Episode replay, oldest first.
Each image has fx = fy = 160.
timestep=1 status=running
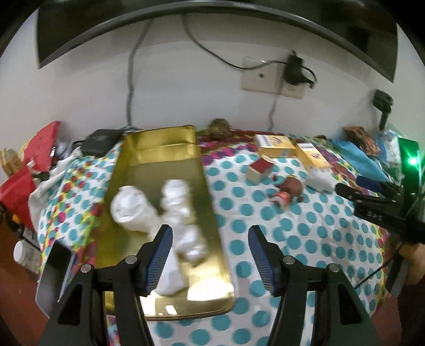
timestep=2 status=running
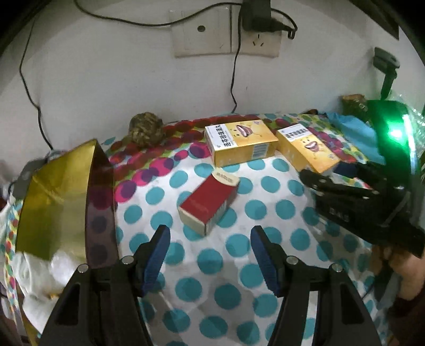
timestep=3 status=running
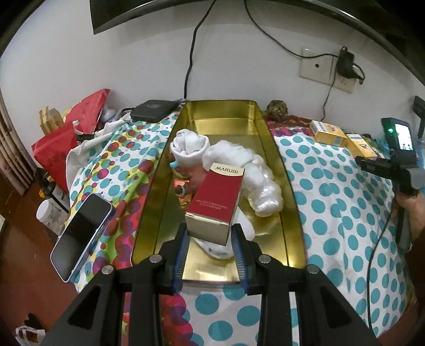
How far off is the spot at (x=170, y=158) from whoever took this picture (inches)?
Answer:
8.4 inches
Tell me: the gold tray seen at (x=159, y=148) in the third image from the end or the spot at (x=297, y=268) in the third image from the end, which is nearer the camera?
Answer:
The spot at (x=297, y=268) in the third image from the end
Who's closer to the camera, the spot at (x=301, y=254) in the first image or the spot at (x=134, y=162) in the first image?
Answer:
The spot at (x=301, y=254) in the first image
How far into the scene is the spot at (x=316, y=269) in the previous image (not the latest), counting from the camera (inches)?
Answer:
2.5 inches
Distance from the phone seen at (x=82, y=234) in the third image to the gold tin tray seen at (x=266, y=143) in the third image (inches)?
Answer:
12.8 inches
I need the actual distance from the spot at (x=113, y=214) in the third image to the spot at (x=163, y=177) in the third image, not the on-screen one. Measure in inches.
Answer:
3.8 inches
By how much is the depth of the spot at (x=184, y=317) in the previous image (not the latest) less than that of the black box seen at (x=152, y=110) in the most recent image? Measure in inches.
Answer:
10.9 inches
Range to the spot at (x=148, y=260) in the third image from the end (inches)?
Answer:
2.9 inches
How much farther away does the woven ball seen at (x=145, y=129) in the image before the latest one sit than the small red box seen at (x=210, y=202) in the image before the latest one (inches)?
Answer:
2.2 inches
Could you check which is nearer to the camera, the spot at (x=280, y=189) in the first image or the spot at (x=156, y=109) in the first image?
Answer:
The spot at (x=280, y=189) in the first image
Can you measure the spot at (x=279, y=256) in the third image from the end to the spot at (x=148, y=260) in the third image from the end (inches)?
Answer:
2.7 inches
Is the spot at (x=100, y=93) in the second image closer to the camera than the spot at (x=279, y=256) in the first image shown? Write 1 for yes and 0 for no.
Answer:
0
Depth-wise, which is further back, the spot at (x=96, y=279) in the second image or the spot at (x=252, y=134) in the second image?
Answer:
The spot at (x=252, y=134) in the second image
